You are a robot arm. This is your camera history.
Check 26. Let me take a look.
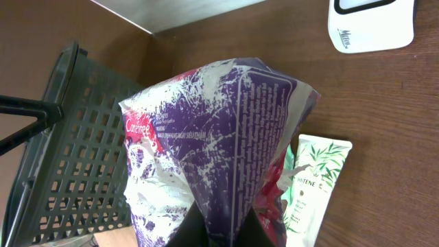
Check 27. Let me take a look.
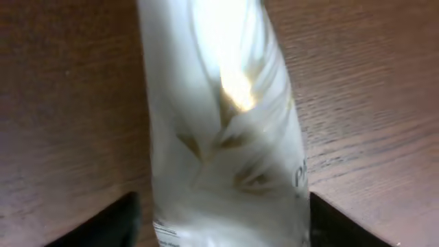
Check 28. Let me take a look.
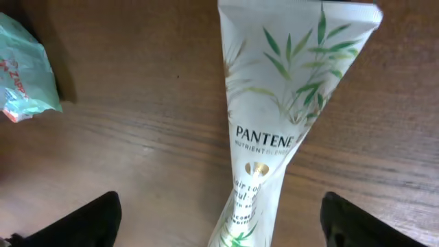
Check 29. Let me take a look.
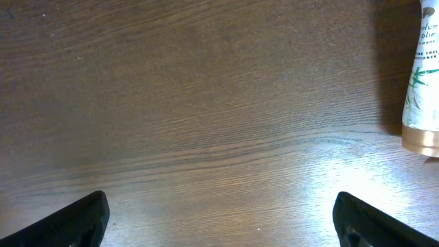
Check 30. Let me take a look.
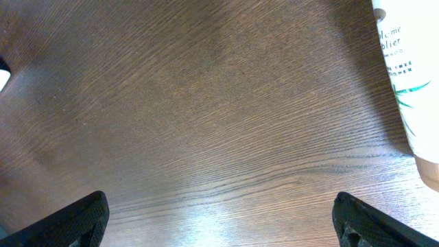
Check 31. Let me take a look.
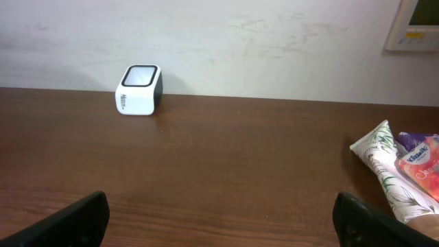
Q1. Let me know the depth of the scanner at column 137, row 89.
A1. 50.7 centimetres

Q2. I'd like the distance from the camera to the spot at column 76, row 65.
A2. 63.3 centimetres

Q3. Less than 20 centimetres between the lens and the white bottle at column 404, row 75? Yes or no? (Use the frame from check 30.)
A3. yes

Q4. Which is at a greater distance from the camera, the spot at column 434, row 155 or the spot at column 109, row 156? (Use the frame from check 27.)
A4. the spot at column 434, row 155

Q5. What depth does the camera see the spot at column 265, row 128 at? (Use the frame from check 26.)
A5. 6.9 centimetres

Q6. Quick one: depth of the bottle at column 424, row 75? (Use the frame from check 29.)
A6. 18.9 centimetres

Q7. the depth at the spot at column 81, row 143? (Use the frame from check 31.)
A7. 42.7 centimetres

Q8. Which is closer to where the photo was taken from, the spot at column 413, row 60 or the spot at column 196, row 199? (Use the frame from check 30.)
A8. the spot at column 413, row 60

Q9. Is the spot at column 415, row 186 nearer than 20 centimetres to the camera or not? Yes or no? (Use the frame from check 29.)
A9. no

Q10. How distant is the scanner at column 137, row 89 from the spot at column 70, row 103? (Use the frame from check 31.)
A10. 22.1 centimetres

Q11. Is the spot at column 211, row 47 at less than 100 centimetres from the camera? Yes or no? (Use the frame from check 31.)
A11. yes

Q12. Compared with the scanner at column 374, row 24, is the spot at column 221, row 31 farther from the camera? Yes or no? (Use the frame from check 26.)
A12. yes

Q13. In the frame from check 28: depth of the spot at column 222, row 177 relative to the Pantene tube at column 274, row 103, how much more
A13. 9.0 centimetres

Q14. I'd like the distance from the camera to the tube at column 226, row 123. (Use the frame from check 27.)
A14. 8.2 centimetres

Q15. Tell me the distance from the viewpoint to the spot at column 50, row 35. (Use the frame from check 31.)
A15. 60.1 centimetres

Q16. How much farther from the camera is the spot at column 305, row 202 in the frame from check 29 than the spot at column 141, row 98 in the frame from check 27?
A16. 18.4 centimetres

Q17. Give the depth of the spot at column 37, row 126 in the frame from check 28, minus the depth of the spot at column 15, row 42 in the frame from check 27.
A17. 24.0 centimetres

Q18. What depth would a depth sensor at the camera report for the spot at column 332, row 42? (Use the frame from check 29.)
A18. 22.7 centimetres

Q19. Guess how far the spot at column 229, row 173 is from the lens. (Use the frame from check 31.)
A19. 35.4 centimetres

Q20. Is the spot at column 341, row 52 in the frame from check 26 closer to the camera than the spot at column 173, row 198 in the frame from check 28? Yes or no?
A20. no

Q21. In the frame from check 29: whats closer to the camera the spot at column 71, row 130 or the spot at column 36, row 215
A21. the spot at column 71, row 130

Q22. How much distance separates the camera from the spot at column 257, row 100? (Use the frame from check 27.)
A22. 8.8 centimetres

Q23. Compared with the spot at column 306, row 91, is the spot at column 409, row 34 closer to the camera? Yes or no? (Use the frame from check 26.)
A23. no

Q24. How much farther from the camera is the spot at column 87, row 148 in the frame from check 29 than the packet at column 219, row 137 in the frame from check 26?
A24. 21.8 centimetres

